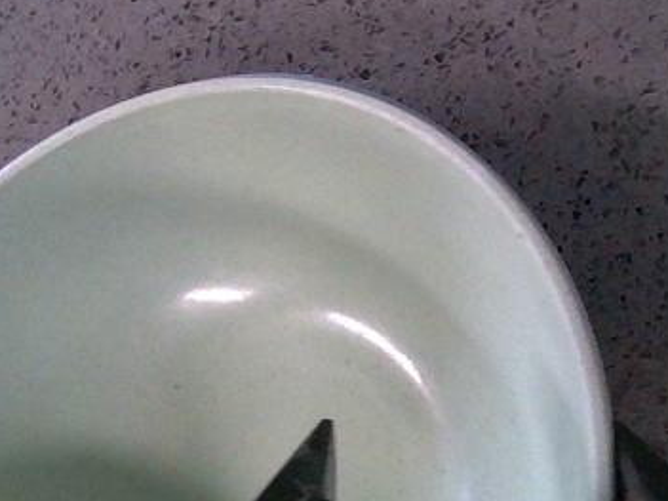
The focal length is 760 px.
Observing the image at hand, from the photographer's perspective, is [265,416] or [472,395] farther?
[265,416]

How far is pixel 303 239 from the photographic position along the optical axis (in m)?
0.156

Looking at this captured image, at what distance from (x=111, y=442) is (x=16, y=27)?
0.445 ft

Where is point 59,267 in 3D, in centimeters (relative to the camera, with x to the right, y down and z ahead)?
(-5.3, 0.3, 15.2)

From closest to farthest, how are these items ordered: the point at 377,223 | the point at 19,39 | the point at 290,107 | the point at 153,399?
1. the point at 290,107
2. the point at 377,223
3. the point at 153,399
4. the point at 19,39

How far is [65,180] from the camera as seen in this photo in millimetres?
140

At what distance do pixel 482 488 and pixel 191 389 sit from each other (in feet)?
0.221

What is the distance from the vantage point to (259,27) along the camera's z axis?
0.665 feet

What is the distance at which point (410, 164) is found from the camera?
118 mm

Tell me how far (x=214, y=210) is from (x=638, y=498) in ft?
0.319

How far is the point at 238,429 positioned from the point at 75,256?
52 millimetres

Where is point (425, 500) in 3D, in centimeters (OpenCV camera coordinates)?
(1.9, 5.2, 15.6)

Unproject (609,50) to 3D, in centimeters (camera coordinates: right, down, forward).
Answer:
(6.3, -4.6, 17.0)

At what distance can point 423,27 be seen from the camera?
0.186 metres

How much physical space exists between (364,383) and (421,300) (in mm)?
25

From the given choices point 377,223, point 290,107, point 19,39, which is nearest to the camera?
point 290,107

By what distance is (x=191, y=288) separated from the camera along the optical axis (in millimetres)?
167

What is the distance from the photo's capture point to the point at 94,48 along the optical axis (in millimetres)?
221

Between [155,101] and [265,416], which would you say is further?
[265,416]

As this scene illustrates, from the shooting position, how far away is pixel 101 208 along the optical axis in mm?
146

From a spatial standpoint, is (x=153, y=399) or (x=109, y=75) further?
(x=109, y=75)

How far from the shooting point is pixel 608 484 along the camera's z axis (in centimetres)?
9.0

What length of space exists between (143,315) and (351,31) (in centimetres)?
8.7
